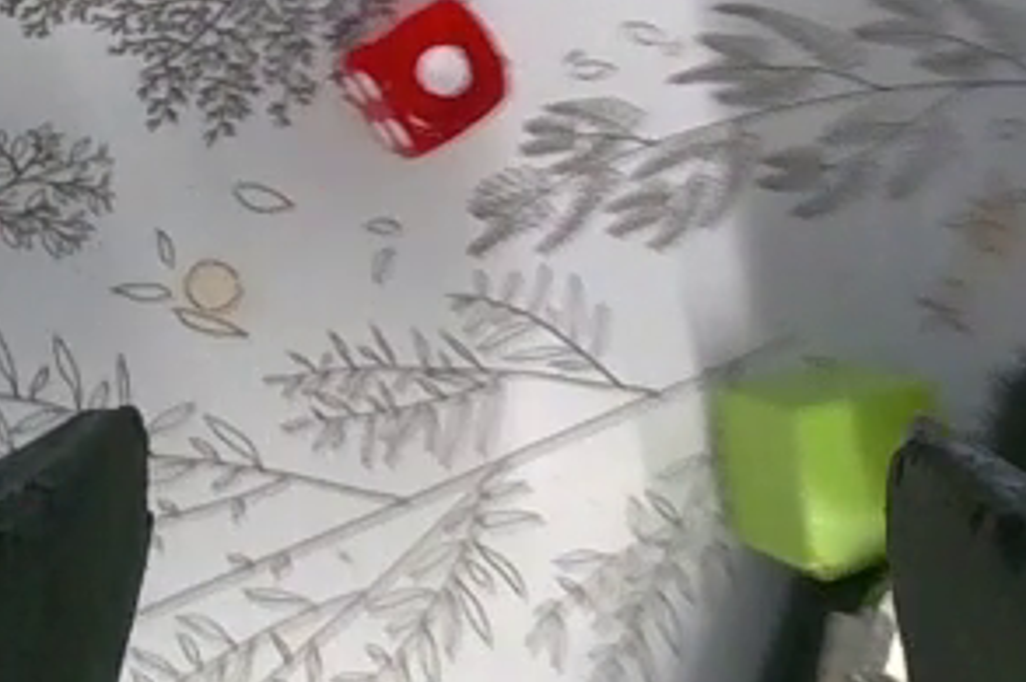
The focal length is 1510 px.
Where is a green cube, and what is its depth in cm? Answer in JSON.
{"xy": [814, 459], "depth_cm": 21.8}
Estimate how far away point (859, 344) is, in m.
0.249
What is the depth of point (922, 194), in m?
0.252
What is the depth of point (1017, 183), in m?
0.258
